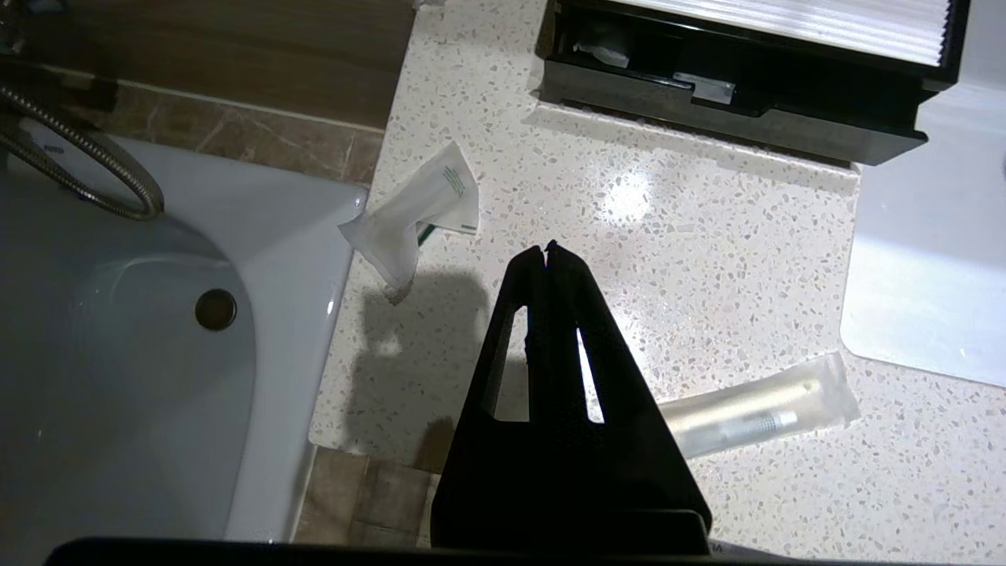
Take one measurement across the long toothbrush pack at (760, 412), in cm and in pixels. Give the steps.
Real size ≈ 3.6 cm
Opposite edges: (751, 381), (769, 440)
Apparent size = √((769 - 751)² + (440 - 381)²) = 62 px
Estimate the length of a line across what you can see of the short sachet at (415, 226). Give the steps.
Real size ≈ 8.5 cm
Opposite edges: (367, 262), (476, 182)
Apparent size = √((476 - 367)² + (262 - 182)²) = 135 px
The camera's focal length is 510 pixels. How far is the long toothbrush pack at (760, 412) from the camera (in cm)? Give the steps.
Distance from the camera = focal length × real size / apparent size = 510 × 3.6 / 62 = 29.6 cm
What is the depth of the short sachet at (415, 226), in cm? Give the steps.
Distance from the camera = focal length × real size / apparent size = 510 × 8.5 / 135 = 32.1 cm
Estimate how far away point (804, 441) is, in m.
0.31
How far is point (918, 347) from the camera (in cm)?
43.6
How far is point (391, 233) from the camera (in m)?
0.32
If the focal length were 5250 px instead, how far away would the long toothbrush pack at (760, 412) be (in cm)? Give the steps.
Distance from the camera = focal length × real size / apparent size = 5250 × 3.6 / 62 = 304.8 cm
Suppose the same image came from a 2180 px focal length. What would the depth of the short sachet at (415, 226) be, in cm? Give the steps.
Distance from the camera = focal length × real size / apparent size = 2180 × 8.5 / 135 = 137.3 cm
